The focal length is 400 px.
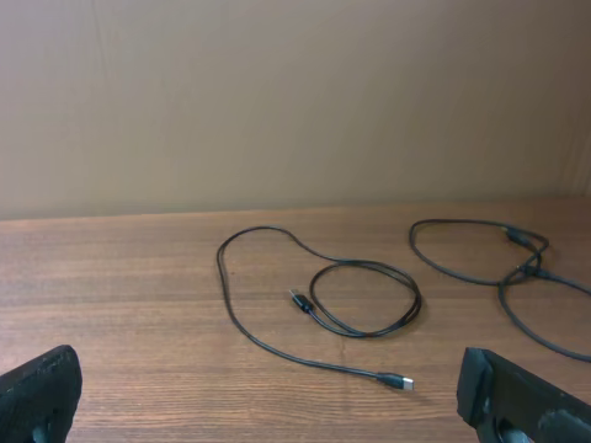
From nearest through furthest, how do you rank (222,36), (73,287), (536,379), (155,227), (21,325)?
(536,379) → (21,325) → (73,287) → (222,36) → (155,227)

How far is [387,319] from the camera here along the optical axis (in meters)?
0.390

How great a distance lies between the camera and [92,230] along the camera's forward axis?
0.571 metres

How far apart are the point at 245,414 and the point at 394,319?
0.558 ft

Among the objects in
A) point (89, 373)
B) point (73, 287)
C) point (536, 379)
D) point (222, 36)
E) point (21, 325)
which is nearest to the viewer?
point (536, 379)

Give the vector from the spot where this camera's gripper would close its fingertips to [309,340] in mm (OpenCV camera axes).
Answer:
(18, 74, 272)

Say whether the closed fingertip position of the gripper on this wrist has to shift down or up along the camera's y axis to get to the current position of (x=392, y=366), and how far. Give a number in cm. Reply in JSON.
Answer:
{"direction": "down", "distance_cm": 8.6}

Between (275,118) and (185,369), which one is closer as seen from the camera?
(185,369)

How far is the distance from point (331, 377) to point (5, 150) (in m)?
0.582

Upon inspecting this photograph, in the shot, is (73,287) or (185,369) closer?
(185,369)

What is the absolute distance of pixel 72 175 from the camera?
0.603 metres

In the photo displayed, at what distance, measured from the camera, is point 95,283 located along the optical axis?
0.450m

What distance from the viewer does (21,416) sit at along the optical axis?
0.233ft

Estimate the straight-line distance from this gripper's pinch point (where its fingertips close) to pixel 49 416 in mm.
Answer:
49

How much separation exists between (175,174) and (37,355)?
0.330 m

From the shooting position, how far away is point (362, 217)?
1.948 ft

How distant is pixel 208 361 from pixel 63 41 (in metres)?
0.471

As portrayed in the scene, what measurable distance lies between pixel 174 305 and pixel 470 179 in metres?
0.488

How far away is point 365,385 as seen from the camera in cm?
31.9

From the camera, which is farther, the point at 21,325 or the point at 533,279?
the point at 533,279

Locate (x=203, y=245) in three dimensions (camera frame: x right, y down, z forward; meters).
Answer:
(-0.122, 0.032, 0.526)

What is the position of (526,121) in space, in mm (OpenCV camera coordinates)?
(341, -149, 605)

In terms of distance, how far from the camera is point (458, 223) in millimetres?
572

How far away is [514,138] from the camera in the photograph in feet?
2.022

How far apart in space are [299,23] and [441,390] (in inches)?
18.20

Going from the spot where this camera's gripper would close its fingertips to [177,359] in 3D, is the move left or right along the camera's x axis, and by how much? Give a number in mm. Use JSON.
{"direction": "left", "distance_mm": 98}

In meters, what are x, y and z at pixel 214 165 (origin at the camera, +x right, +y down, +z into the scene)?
(-0.125, -0.086, 0.610)
